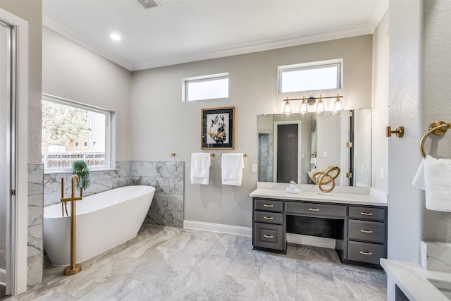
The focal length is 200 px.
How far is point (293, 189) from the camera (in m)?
2.654
